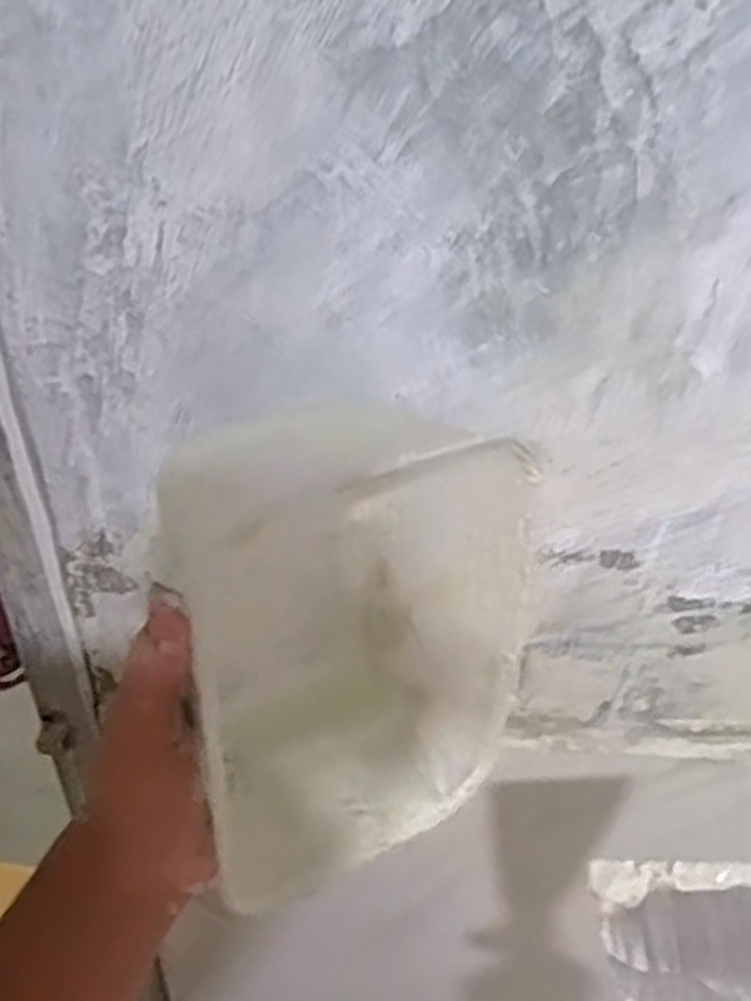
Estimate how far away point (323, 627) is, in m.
0.285
